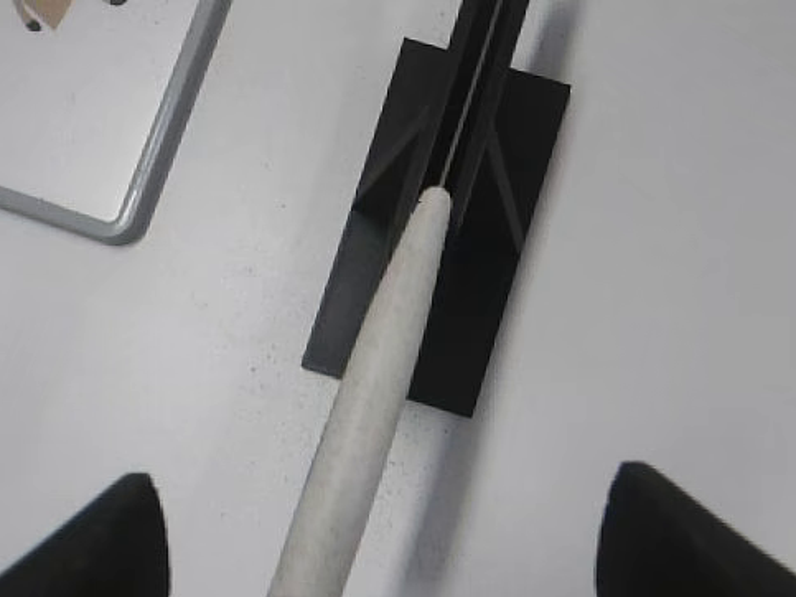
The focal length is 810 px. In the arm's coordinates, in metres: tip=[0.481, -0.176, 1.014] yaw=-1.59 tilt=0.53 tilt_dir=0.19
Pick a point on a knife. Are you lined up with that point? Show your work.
Knife: at (353, 426)
Going straight down, the gripper lands at: (441, 471)
Error right in the picture ≈ -0.017 m
Error up in the picture ≈ 0.018 m
Picture right, in the arm's axes = (cos(yaw), sin(yaw)) = (cos(-1.59), sin(-1.59)) = (-0.019, -1.000)
Picture up, in the arm's axes = (-sin(yaw), cos(yaw)) = (1.000, -0.019)
Move = error right × picture right + error up × picture up = -0.017 × (-0.019, -1.000) + 0.018 × (1.000, -0.019) = (0.018, 0.017) m
Target = tip + move = (0.481, -0.176) + (0.018, 0.017) = (0.499, -0.159) m
Distance to move = √(0.018² + 0.017²) = 0.025 m
Lined up (within 0.02 m)? 0.025 ≥ 0.02, so no
